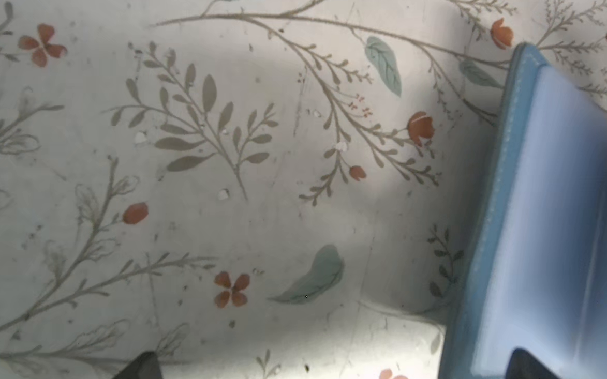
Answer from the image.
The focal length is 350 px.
true distance point (x=124, y=54) to point (x=429, y=62)	11 centimeters.
depth at point (x=6, y=20)	11 centimeters.
depth separation point (x=544, y=158) to point (x=453, y=261)	3 centimeters.
true distance point (x=6, y=20) to point (x=82, y=203)	6 centimeters.
measured depth of point (x=124, y=54)	12 centimeters.
range point (x=453, y=261) to point (x=220, y=186)	9 centimeters.
distance from camera to point (x=220, y=186)	12 centimeters.
